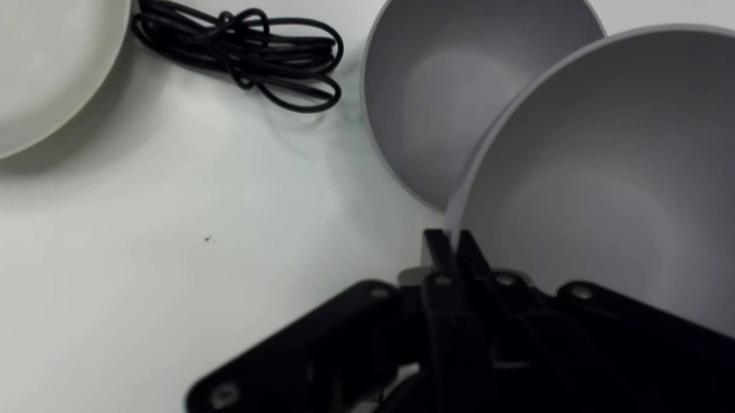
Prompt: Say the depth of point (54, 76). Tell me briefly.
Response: Close to 29.9 cm.

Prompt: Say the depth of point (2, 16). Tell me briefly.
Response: Close to 29.4 cm.

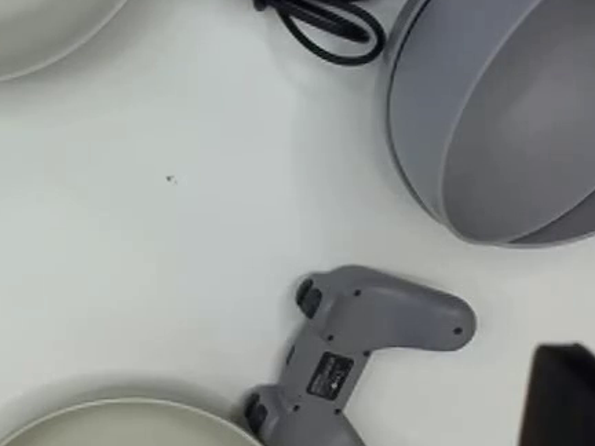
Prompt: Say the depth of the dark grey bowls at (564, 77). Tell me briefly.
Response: Close to 60.4 cm.

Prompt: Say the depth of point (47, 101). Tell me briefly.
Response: Close to 56.1 cm.

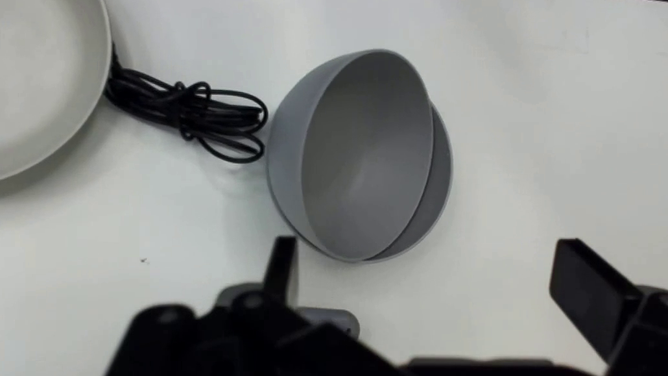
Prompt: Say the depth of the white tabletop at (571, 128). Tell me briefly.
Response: Close to 55.8 cm.

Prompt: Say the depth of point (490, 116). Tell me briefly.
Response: Close to 52.5 cm.

